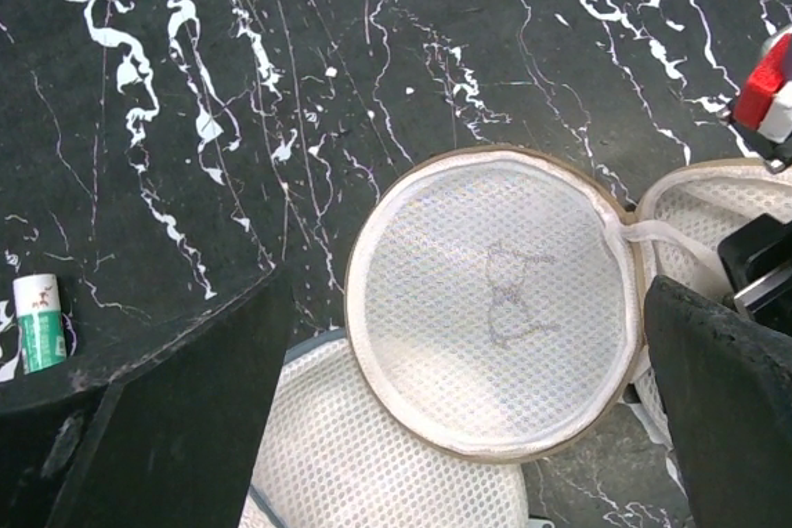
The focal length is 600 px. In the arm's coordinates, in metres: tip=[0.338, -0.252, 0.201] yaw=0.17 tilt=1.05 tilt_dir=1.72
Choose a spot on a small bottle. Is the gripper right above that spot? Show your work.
Small bottle: at (33, 289)
Going straight down, the gripper lands at: (464, 303)
Gap right in the image ≈ -0.234 m
Gap up in the image ≈ 0.007 m
Image right, in the arm's axes = (cos(yaw), sin(yaw)) = (cos(0.17), sin(0.17)) = (0.986, 0.169)
Image up, in the arm's axes = (-sin(yaw), cos(yaw)) = (-0.169, 0.986)
Move = gap right * image right + gap up * image up = -0.234 * (0.986, 0.169) + 0.007 * (-0.169, 0.986) = (-0.232, -0.033) m
Goal = tip + move = (0.338, -0.252) + (-0.232, -0.033) = (0.106, -0.285) m
Length of the move = sqrt((-0.232)^2 + (-0.033)^2) = 0.234 m
Lined up (within 0.02 m)? 0.234 >= 0.02, so no
